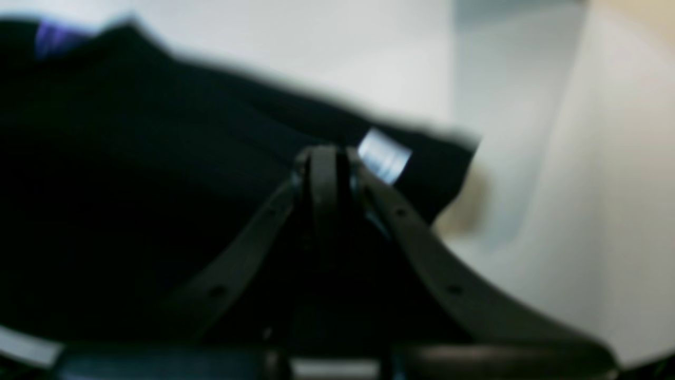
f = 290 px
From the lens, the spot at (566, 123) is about 26 centimetres away.
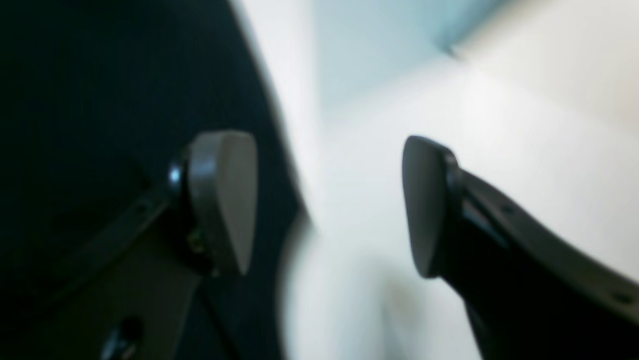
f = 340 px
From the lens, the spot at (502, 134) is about 31 centimetres away.
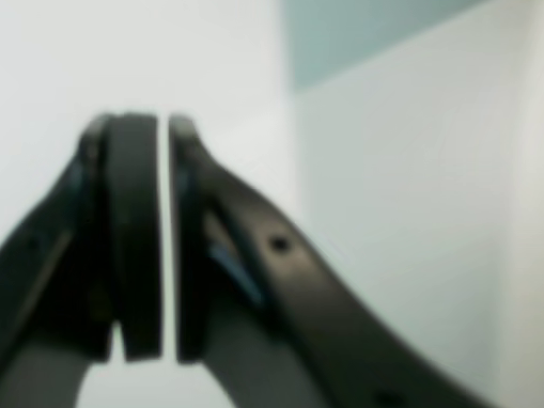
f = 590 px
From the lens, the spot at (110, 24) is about 27 centimetres away.
